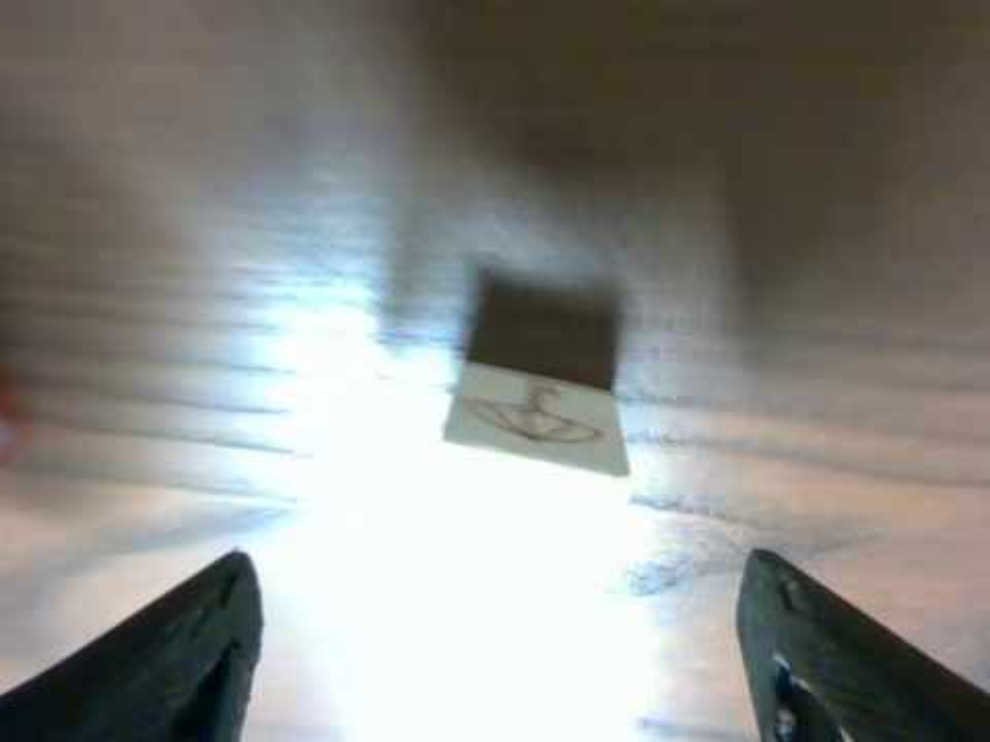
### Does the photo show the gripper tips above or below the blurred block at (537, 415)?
Below

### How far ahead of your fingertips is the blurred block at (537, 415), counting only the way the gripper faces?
1.6 in

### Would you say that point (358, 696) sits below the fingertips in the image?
Yep

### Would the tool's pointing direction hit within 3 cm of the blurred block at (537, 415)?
Yep

